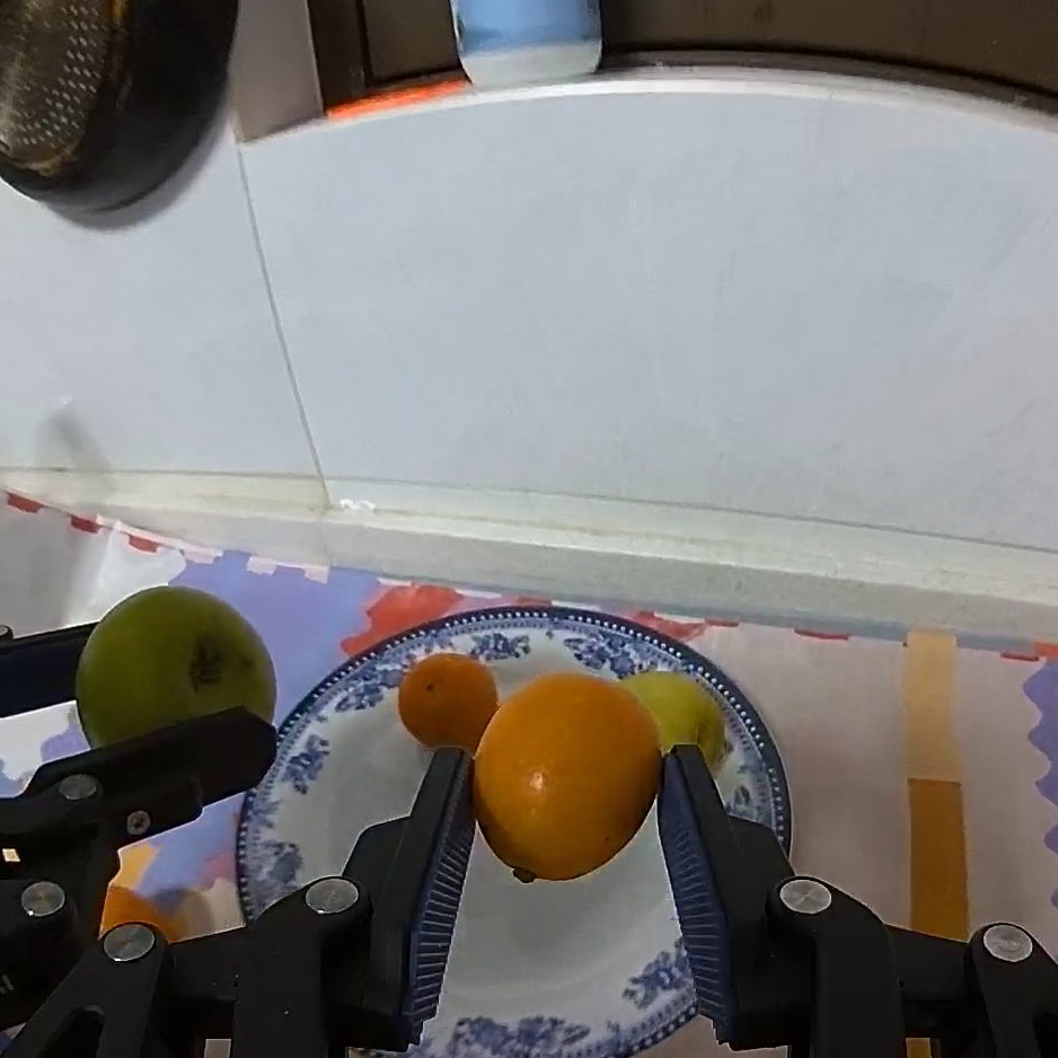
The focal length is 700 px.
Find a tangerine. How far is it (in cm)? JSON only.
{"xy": [565, 760], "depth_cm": 10.4}
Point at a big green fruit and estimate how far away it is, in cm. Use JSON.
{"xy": [170, 654], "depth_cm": 13.1}
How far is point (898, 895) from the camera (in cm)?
21.5
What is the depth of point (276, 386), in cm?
32.7
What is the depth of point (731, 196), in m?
0.216
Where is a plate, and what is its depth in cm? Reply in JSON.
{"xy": [565, 979], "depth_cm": 20.2}
